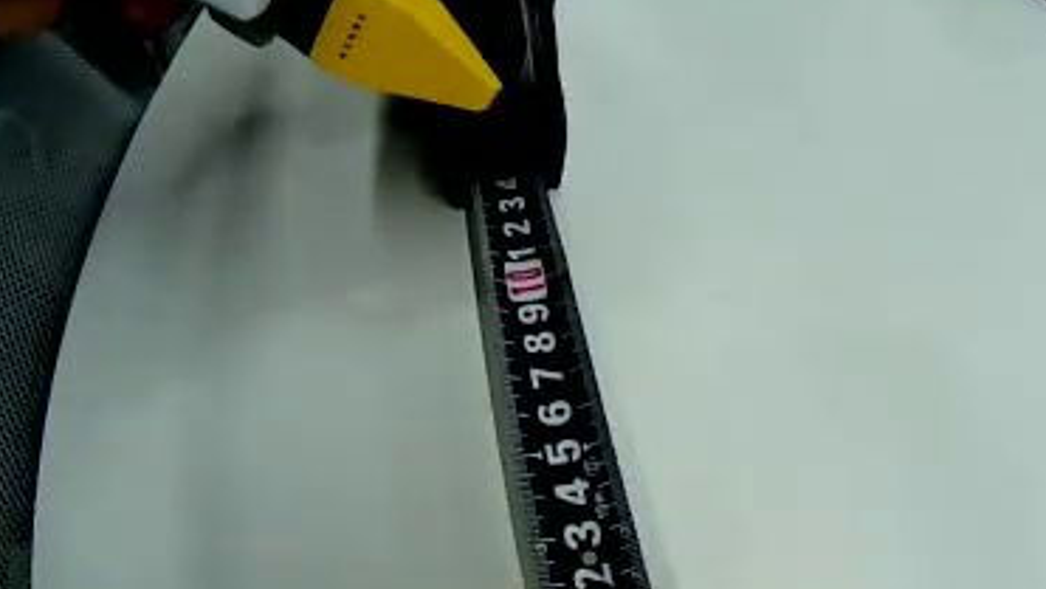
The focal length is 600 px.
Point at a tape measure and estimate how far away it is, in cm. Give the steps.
Location: (568, 500)
Opposite edges: (501, 442), (605, 415)
Size in the image = sqrt((605 - 501)**2 + (442 - 415)**2) = 107 px
Actual size ~ 2.4 cm
Distance = focal length * actual size / size in the image = 600 * 2.4 / 107 = 13.5 cm
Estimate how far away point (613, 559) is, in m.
0.119
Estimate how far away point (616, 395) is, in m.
0.155
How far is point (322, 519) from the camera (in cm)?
14.1
